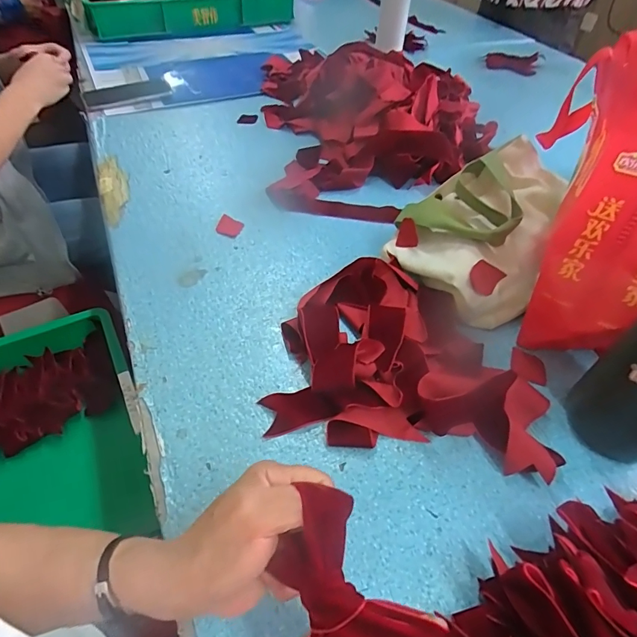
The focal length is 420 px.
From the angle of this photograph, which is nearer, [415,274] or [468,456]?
[468,456]

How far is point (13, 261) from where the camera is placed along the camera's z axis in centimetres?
74.3

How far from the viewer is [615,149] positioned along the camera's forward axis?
328 millimetres

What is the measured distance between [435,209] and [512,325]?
0.509 ft

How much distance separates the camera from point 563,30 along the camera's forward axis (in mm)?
1254

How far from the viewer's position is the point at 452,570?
1.009 ft

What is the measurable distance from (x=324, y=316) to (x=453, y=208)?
220 mm

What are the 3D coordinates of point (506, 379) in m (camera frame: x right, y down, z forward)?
(0.171, 0.056, 0.382)

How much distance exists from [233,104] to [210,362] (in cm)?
61.9

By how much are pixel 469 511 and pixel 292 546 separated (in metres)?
0.17

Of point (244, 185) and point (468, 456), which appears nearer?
point (468, 456)

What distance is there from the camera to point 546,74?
1.00 meters

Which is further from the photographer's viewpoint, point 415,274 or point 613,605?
point 415,274

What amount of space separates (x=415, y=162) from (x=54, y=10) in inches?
70.13

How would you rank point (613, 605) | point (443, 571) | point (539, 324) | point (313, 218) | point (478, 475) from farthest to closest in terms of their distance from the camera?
point (313, 218)
point (539, 324)
point (478, 475)
point (443, 571)
point (613, 605)

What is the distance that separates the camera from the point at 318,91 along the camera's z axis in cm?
79.6

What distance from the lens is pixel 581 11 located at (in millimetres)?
1207

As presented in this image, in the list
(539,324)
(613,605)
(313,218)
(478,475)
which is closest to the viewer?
(613,605)

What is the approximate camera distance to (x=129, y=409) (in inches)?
22.09

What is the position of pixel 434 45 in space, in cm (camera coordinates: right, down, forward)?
(29.6, -69.7, 107.3)

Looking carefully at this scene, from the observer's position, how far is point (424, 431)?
0.38 metres

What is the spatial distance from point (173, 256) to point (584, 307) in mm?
452

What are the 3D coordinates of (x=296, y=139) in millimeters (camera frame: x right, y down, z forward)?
(-39, -315, 740)
